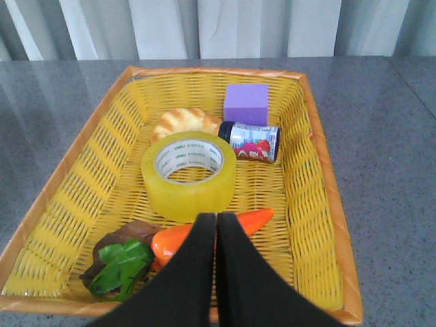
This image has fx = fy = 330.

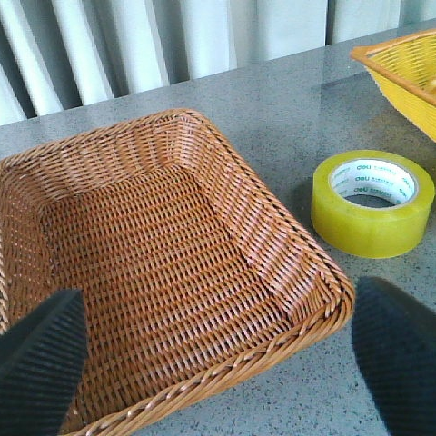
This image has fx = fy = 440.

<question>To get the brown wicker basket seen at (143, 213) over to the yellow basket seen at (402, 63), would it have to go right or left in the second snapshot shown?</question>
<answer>right</answer>
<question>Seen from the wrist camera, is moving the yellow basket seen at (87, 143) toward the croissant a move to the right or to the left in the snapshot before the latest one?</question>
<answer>right</answer>
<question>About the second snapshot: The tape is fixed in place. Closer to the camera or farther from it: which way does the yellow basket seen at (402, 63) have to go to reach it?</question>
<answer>closer</answer>
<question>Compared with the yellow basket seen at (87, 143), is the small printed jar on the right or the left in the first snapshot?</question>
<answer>right</answer>
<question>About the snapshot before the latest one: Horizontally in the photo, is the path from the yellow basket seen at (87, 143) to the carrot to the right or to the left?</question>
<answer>right</answer>
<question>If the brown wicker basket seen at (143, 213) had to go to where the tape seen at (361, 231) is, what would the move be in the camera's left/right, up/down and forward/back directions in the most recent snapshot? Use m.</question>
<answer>right 0.211, down 0.013, back 0.070</answer>
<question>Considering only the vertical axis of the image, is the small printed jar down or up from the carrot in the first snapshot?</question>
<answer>up</answer>
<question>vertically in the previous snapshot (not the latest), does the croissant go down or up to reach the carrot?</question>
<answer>down</answer>
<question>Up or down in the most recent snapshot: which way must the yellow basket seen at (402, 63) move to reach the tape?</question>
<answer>down</answer>
